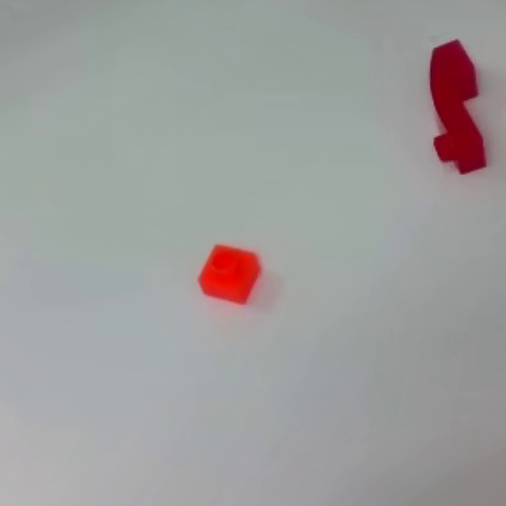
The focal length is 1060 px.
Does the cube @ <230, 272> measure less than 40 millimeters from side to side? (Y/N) Y
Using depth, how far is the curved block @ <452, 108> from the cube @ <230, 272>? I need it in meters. 0.095 meters
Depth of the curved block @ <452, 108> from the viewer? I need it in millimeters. 367 millimeters
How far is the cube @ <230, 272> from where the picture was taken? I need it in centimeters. 35.8 centimeters
